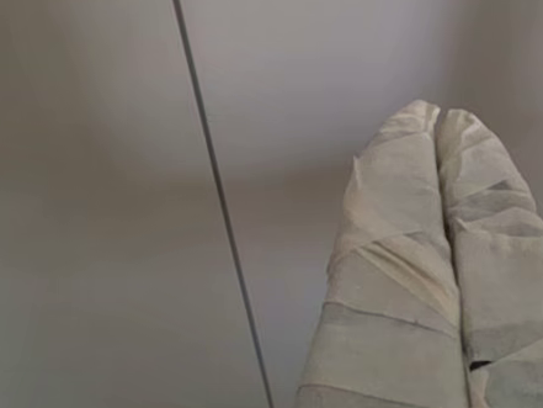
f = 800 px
Q: Give me the difference in range between point [46, 237] and point [287, 38], the first being farther. Answer in m. A rough figure will do.
A: Roughly 0.11 m.
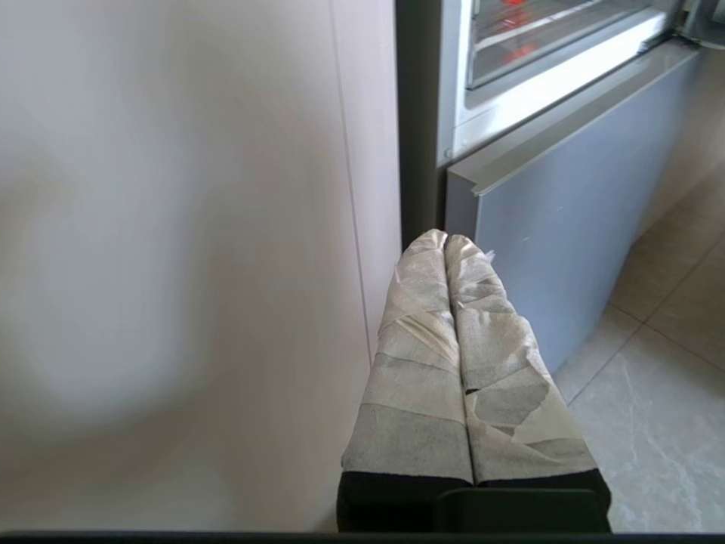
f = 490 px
Q: Give me the difference in range between point [518, 237] and point [106, 298], the first being farther. Answer in m. A rough figure will do.
A: Roughly 0.24 m.
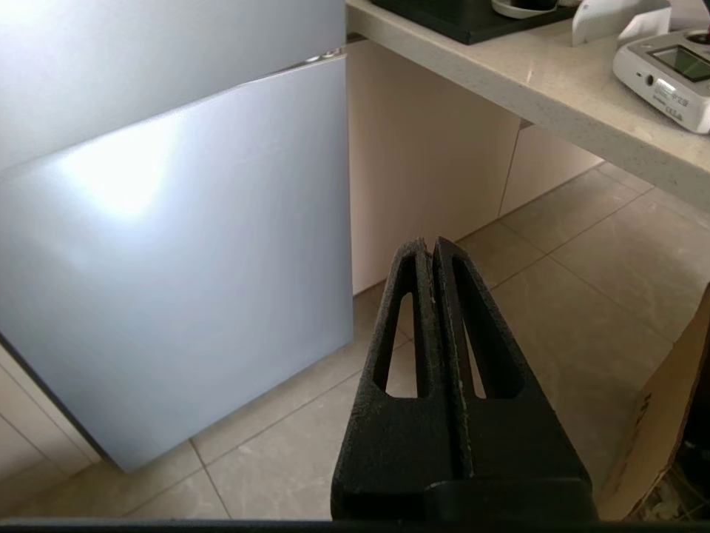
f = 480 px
Q: Give me the difference in range between point [404, 198] and point [270, 169], the first being farther. Answer in m. A rough figure will do.
A: Roughly 0.40 m.
